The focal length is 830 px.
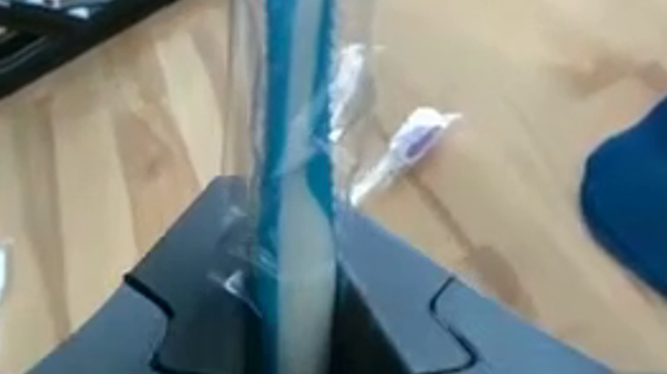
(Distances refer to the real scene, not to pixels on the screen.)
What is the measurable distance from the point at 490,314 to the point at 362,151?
14.03 inches

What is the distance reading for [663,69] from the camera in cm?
39.3

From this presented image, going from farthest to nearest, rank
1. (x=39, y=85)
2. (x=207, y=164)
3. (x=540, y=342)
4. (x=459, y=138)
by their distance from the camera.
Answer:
1. (x=39, y=85)
2. (x=207, y=164)
3. (x=459, y=138)
4. (x=540, y=342)

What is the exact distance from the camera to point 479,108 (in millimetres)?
420

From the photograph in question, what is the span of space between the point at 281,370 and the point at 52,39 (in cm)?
60.0

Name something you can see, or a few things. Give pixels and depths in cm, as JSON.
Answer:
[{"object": "blue-striped handle", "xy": [288, 192], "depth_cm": 7.1}]

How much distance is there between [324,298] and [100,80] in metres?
0.537

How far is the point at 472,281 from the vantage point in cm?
35.3

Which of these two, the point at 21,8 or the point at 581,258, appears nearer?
the point at 581,258

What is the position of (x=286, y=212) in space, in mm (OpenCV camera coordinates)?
(-4, 2, 72)

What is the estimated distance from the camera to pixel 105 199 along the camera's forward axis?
482 mm

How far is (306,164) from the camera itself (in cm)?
7.1

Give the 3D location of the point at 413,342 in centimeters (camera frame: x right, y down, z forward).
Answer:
(0.6, 1.2, 6.8)

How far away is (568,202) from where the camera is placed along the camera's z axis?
1.189 ft

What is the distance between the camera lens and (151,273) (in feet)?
0.251

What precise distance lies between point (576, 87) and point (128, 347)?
368 millimetres

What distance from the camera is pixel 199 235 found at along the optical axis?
0.086 m

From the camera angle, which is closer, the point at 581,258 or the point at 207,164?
the point at 581,258
